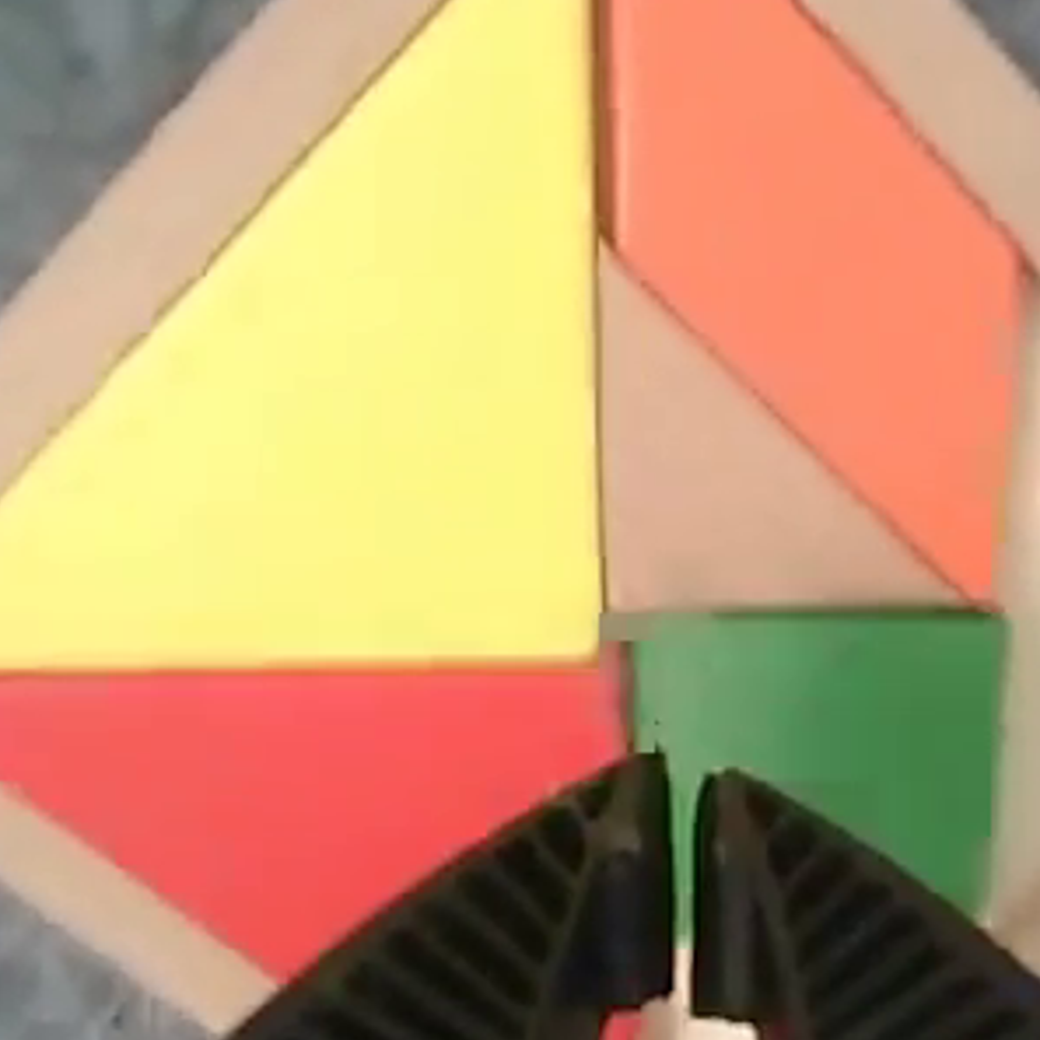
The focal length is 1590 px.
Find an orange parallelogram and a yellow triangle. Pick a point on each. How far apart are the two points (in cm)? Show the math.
Orange parallelogram: at (807, 208), depth: about 14.6 cm
Yellow triangle: at (344, 414), depth: about 14.8 cm
Offset across the image: about 4.7 cm
Depth offset = 14.8 - 14.6 = 0.2 cm
Straight-line distance = sqrt(offset across the image^2 + depth offset^2) = sqrt(4.7^2 + 0.2^2) = 4.7 cm
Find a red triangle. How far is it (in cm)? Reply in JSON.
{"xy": [246, 782], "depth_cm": 15.7}
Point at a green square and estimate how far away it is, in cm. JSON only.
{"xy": [842, 733], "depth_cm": 16.3}
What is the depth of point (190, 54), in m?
0.148
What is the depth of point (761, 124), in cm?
14.3
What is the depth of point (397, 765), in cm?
15.8
